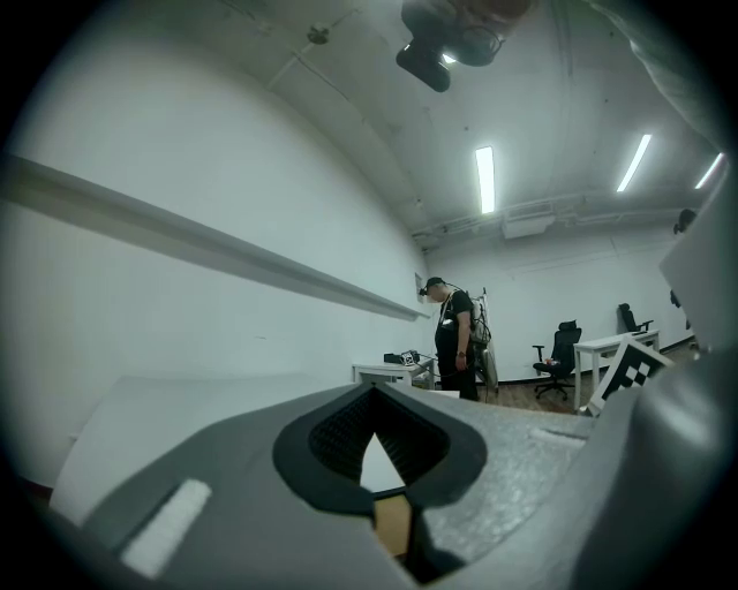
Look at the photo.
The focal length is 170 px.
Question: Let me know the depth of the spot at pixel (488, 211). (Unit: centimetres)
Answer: roughly 217.8 centimetres

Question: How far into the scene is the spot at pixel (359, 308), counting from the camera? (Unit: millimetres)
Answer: roughly 1676 millimetres

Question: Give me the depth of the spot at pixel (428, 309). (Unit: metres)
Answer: roughly 3.236 metres

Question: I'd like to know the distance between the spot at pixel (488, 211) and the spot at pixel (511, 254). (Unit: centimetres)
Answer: roughly 110.6 centimetres

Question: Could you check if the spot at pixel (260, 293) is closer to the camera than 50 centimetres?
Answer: no

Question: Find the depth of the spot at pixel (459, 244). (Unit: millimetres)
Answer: roughly 3241 millimetres

